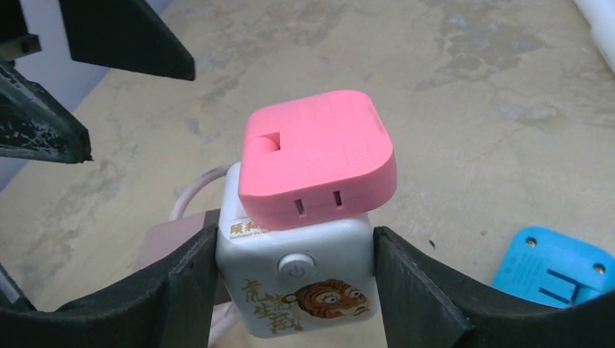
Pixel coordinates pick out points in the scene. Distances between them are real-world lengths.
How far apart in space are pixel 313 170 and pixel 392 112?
0.250 metres

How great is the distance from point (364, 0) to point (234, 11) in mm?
218

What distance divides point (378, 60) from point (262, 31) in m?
0.196

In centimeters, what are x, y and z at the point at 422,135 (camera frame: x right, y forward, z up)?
(9.9, 33.3, 3.3)

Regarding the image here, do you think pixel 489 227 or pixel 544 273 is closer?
pixel 544 273

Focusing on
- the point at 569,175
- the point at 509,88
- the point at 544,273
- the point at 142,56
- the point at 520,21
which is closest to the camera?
the point at 142,56

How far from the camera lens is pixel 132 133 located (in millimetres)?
515

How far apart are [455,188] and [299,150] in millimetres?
197

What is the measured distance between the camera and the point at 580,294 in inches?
8.66

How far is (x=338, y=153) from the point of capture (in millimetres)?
132

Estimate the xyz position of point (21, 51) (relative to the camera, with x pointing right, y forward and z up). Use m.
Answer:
(-0.146, 0.192, 0.063)

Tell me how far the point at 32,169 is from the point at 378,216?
537 mm

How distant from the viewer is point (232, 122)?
443 mm

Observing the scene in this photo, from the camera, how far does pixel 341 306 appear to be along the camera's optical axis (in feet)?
0.470

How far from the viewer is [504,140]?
0.301 m

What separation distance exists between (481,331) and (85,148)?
0.126 m

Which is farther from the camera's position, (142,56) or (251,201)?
(142,56)

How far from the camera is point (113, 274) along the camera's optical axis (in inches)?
15.29

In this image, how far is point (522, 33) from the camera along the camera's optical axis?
350mm

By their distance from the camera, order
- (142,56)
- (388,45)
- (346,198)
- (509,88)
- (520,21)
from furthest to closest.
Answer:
(388,45) > (520,21) > (509,88) > (142,56) > (346,198)

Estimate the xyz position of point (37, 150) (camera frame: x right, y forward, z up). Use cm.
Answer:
(-9.1, 12.7, 0.8)

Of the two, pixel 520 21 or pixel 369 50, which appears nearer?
pixel 520 21

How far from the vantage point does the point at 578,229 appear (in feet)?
0.818
